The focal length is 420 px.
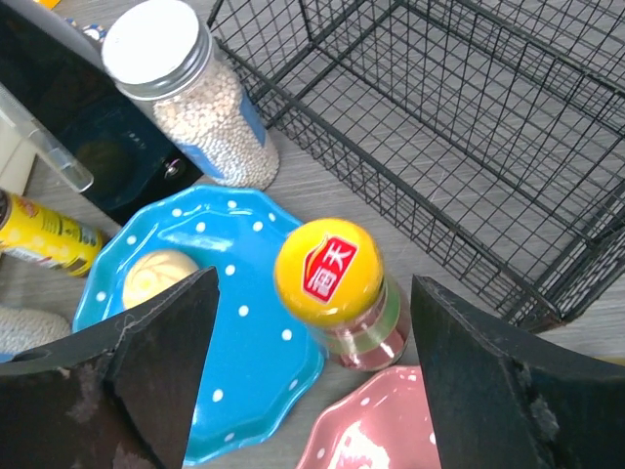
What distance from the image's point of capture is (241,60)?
9.92 inches

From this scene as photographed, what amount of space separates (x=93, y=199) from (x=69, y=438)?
290mm

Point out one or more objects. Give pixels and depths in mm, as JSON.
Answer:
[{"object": "yellow-capped bottle", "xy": [328, 272], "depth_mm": 118}]

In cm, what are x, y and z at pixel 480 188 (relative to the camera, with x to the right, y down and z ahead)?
(12.6, -3.5, 31.2)

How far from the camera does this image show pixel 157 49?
0.728ft

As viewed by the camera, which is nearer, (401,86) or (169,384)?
(169,384)

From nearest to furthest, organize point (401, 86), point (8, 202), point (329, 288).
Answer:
point (329, 288), point (8, 202), point (401, 86)

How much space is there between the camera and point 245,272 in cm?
32.2

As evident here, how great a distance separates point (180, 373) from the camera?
0.376 feet

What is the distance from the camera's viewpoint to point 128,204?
0.342m

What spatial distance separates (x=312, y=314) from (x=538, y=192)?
0.795 feet

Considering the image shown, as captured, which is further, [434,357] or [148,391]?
[434,357]

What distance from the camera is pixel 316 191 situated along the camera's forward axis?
0.342 metres

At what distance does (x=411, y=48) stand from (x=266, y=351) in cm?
28.0

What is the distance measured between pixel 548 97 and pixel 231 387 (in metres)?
0.323

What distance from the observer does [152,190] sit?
0.345 meters

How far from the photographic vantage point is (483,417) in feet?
0.272

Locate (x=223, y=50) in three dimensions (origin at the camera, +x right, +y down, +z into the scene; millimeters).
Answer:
(-55, -114, 261)
